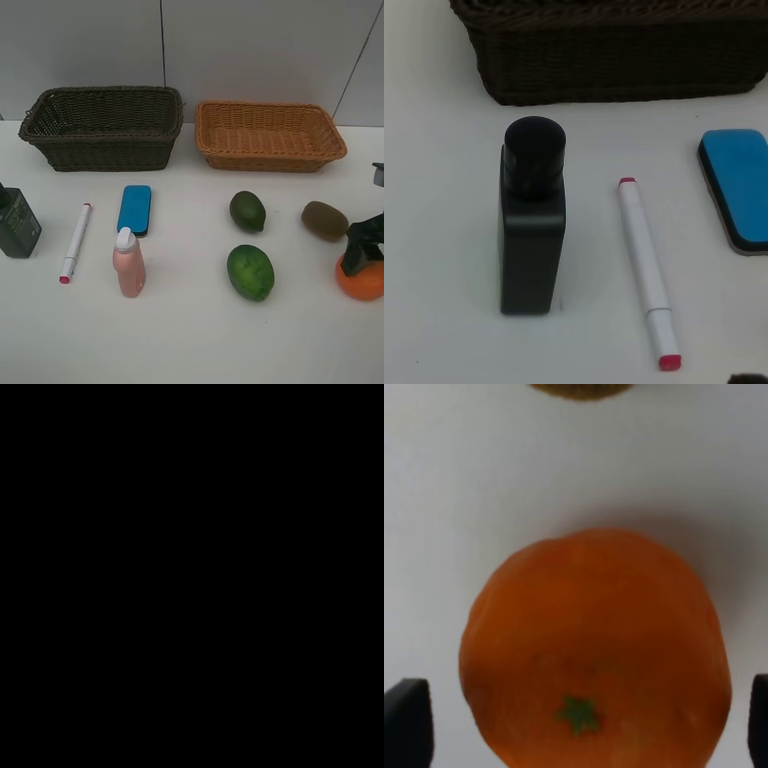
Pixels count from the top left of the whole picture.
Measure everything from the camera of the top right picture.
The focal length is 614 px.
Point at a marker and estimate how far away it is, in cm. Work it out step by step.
Pixel: (645, 272)
Edges: (636, 277), (661, 271)
Size in pixels = √((661 − 636)² + (277 − 271)²) = 26 px
Real size ≈ 1.7 cm
Distance from the camera = focal length × real size ÷ size in pixels = 614 × 1.7 ÷ 26 = 40.1 cm
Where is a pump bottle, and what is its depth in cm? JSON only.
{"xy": [531, 232], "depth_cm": 33.3}
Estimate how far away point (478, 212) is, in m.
0.464
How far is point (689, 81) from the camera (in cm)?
51.8
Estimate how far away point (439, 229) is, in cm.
45.4
